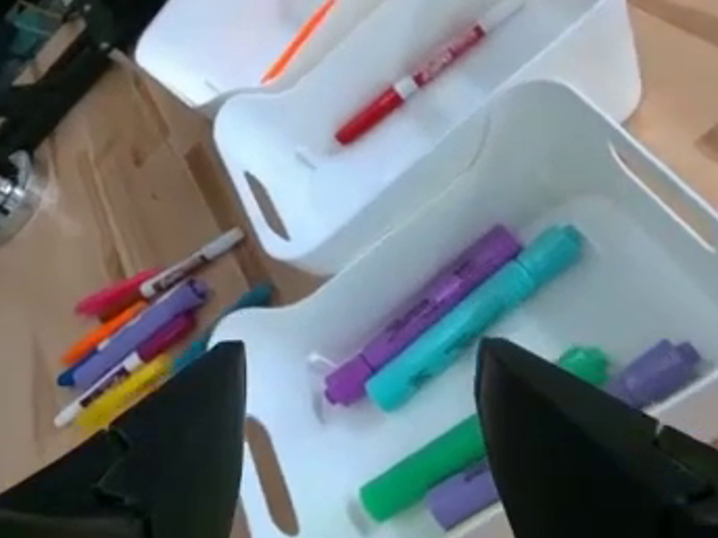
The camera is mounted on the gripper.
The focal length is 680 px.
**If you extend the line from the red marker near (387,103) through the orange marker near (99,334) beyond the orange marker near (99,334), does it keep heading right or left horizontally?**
left

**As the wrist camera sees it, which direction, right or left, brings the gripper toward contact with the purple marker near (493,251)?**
right

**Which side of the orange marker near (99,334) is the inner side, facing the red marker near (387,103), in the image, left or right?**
right

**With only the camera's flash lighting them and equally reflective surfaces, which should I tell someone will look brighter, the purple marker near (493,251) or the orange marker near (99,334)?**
the purple marker

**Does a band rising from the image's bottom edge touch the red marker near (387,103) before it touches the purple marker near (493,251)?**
no

